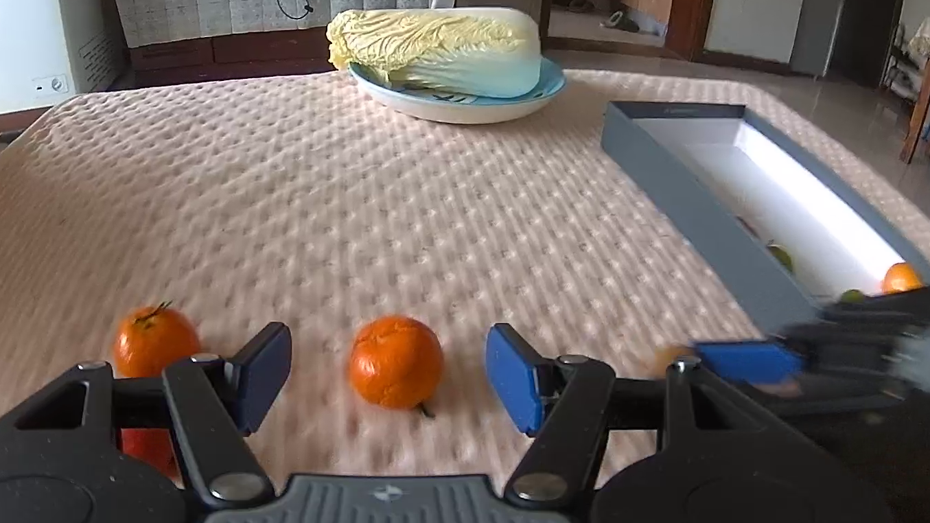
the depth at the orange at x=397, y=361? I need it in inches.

around 7.6 inches

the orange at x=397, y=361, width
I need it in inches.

around 1.5 inches

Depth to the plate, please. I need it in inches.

around 16.0 inches

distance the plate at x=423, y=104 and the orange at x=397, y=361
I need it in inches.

around 10.2 inches

